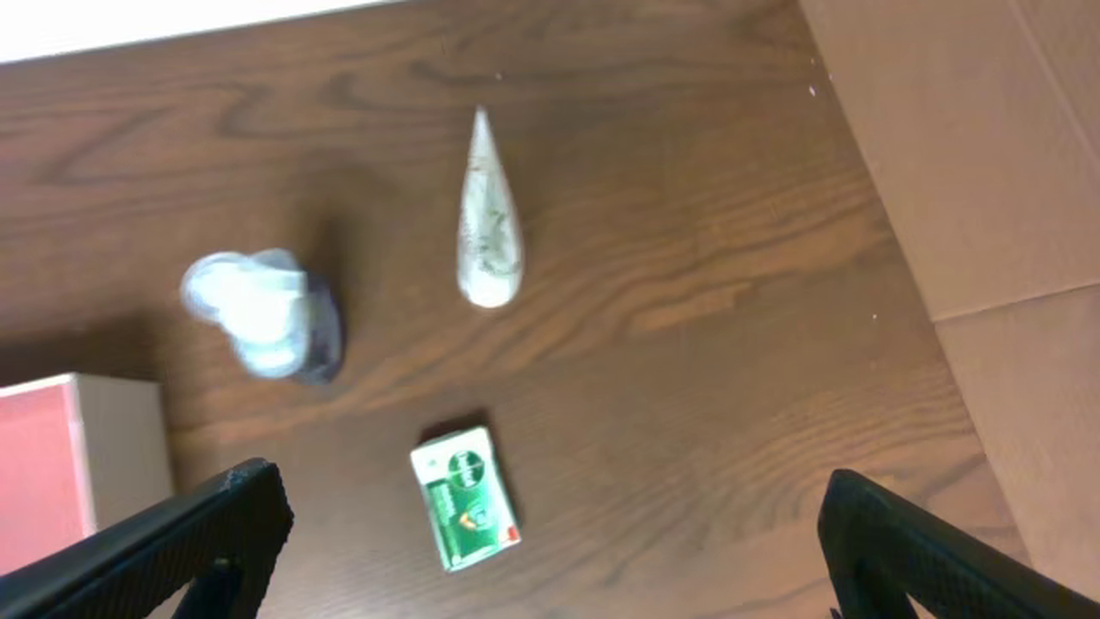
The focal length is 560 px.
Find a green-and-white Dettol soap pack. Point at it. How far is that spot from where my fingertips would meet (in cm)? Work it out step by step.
Where the fingertips would meet: at (543, 511), depth ~ 9.5 cm
Green-and-white Dettol soap pack: at (475, 530), depth ~ 39.4 cm
Forward = object depth - fingertip depth = 39.4 - 9.5 = 29.9 cm
Right of the fingertips ~ -4.9 cm
Down from the fingertips ~ 12.3 cm
Straight-line distance = sqrt(forward**2 + right**2 + down**2) = sqrt(29.9**2 + (-4.9)**2 + 12.3**2) = 32.7 cm
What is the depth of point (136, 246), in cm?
43.3
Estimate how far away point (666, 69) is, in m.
0.524
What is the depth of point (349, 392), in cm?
43.1
